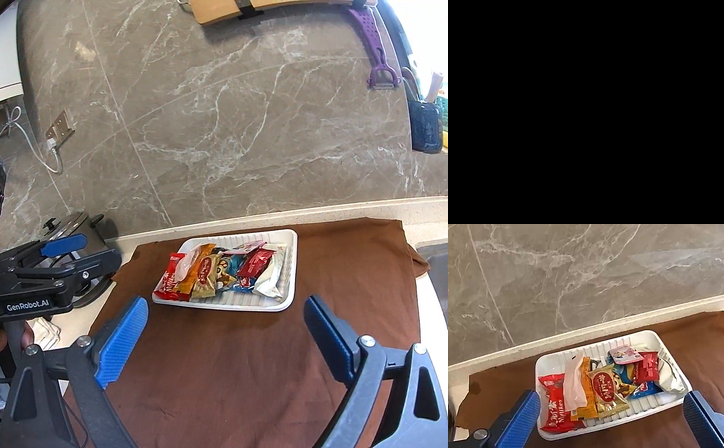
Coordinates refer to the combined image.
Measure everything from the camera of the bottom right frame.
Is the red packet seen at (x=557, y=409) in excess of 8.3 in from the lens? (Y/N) Y.
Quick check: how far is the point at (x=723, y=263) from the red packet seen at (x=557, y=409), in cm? Approx. 52.3 cm.
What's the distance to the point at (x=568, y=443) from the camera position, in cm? Approx. 31.1 cm.
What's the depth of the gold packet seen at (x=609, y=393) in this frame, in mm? Approx. 308 mm.
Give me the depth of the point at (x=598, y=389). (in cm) Approx. 31.8 cm.
